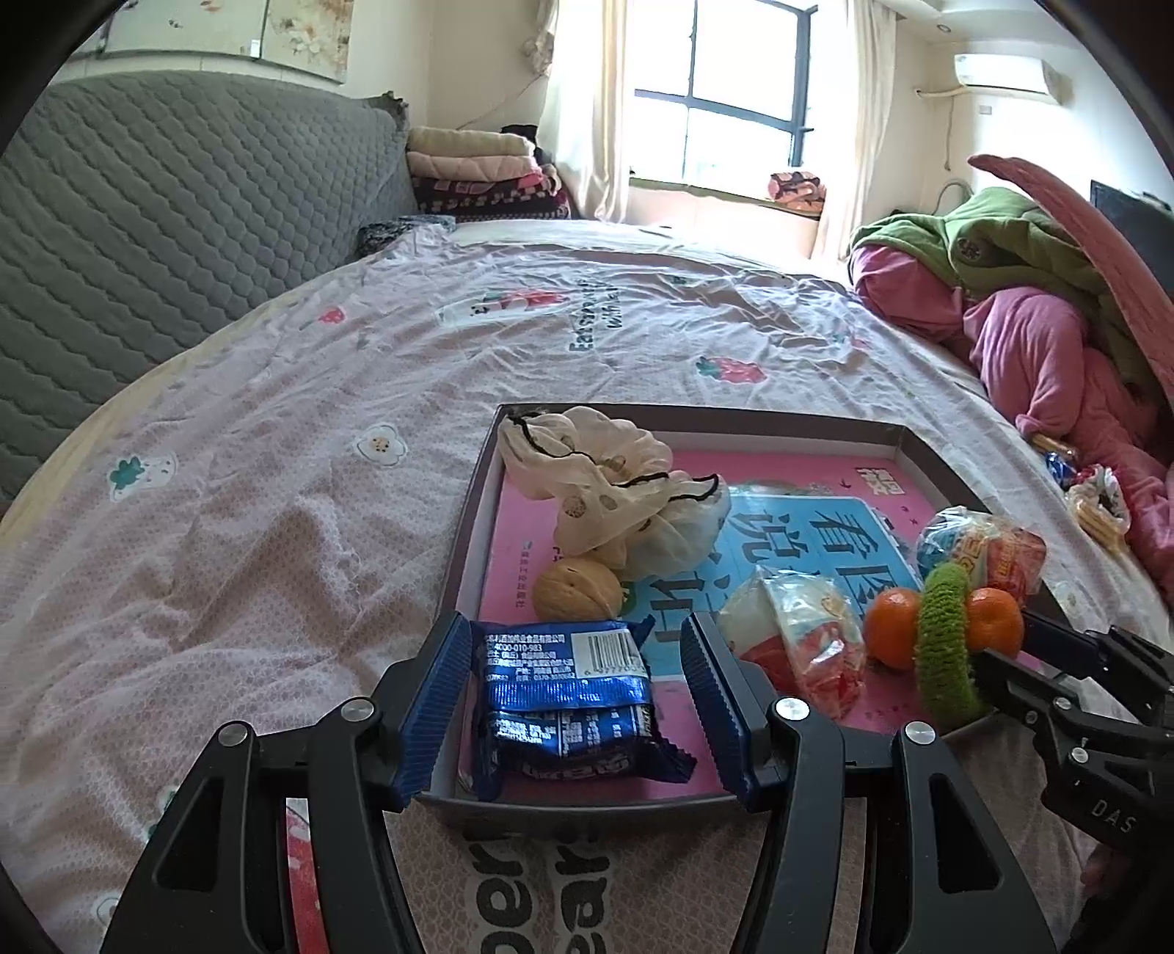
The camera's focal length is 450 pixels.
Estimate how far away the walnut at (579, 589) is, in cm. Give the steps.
Physical span ~ 3.4 cm
Edges: (531, 589), (624, 589)
Span in pixels = 624 - 531 = 93 px
Depth = focal length * physical span / span in pixels = 450 * 3.4 / 93 = 16.5 cm
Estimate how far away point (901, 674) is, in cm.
15.0
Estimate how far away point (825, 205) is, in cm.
212.4
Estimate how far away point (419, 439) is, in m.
0.276
